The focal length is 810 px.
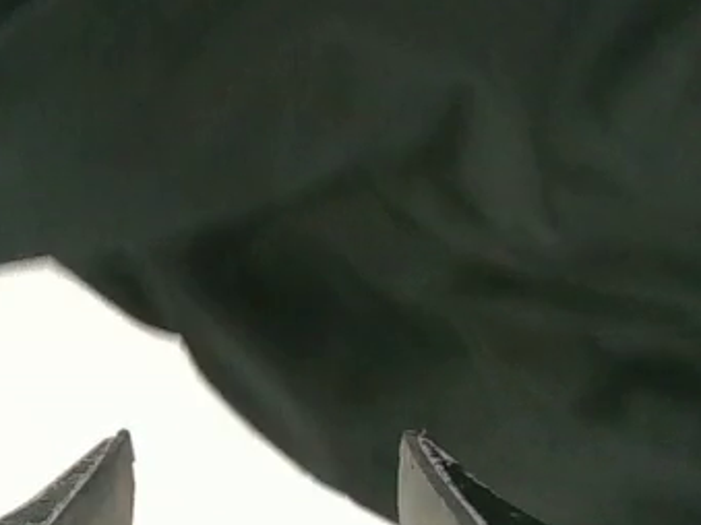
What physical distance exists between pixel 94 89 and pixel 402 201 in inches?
3.45

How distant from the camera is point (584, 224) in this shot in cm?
23.3

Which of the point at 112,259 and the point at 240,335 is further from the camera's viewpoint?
the point at 240,335

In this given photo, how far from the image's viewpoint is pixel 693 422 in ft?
0.835

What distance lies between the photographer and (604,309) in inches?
9.77

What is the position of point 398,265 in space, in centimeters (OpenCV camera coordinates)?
(1.3, 0.1, 23.4)

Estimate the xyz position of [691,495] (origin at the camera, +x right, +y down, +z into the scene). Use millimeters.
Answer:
(107, 74, 259)

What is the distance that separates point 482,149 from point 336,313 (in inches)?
2.40

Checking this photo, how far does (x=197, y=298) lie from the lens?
0.214m

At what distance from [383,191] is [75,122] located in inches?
3.28

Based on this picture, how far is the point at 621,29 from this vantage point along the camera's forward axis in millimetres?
215

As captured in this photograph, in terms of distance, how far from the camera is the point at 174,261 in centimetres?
20.4

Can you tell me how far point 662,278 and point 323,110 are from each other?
0.115 m

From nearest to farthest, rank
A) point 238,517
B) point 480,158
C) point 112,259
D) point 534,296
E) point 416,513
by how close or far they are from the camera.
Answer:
point 416,513 < point 112,259 < point 480,158 < point 534,296 < point 238,517

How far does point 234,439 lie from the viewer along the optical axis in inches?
10.35

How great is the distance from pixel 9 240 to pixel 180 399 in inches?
3.23

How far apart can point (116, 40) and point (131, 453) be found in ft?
0.294

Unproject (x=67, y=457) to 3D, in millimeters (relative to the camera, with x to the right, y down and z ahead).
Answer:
(-83, 57, 226)

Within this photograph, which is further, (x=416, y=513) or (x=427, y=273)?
(x=427, y=273)

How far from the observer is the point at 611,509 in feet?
0.861

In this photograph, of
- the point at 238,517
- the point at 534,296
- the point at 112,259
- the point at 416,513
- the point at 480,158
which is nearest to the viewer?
the point at 416,513

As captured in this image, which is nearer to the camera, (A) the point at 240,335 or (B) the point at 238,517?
(A) the point at 240,335

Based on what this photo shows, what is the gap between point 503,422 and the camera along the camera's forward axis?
254 mm
